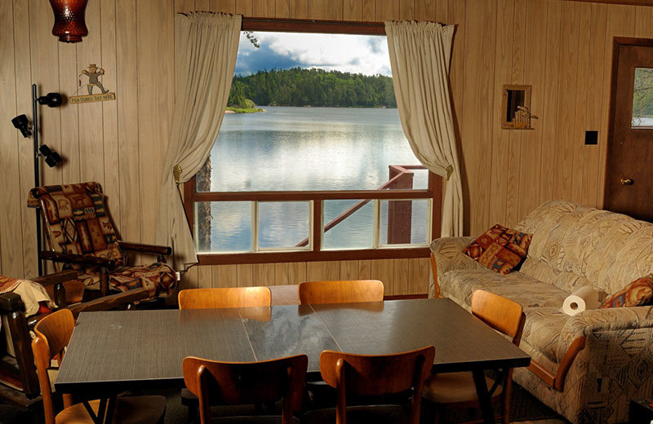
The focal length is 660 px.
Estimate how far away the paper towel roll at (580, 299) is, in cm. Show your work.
Edge pixels: (560, 308), (599, 295)
True size ≈ 23.0 cm
Size in pixels = √((599 - 560)² + (308 - 295)²) = 41 px
Distance from the camera = focal length × true size / size in pixels = 660 × 23.0 / 41 = 370.2 cm
